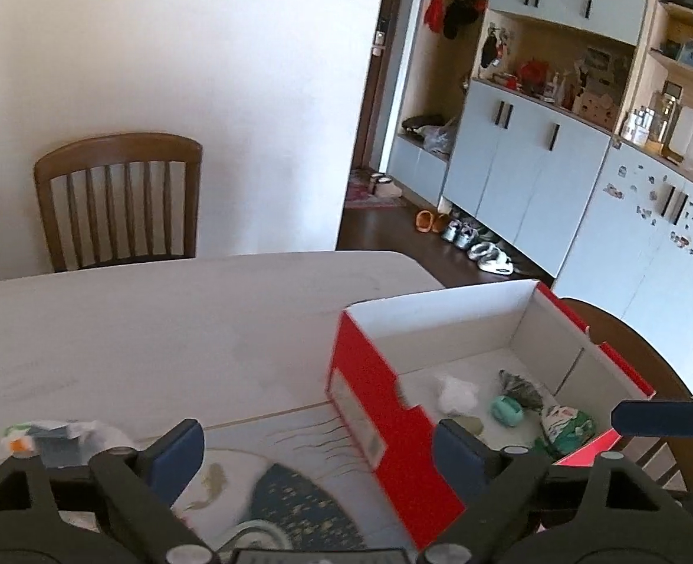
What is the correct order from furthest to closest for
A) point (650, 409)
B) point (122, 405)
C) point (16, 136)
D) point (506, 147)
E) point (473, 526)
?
point (506, 147) → point (16, 136) → point (122, 405) → point (650, 409) → point (473, 526)

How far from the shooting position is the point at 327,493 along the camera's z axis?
347mm

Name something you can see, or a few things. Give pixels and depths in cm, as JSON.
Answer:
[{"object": "white wall", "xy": [159, 45], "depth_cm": 94.9}]

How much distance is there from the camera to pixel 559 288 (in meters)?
2.06

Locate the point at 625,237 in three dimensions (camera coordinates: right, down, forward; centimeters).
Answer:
(125.2, -22.3, 169.6)

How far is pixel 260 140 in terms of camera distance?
124.5 cm

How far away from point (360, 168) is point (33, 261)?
2.60 meters

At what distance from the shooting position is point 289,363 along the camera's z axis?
47.4 centimetres

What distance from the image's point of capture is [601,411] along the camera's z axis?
16.86 inches

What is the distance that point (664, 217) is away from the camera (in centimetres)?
150.9

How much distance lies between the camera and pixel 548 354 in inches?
19.76

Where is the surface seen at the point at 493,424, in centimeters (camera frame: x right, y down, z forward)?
(16.1, 15.1, 44.2)

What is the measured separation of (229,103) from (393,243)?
1520 mm

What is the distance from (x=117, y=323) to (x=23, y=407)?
0.16 metres

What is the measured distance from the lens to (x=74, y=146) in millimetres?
903

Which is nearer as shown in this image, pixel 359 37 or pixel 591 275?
pixel 359 37

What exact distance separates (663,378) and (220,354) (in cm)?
64.8

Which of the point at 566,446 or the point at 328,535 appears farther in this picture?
the point at 566,446
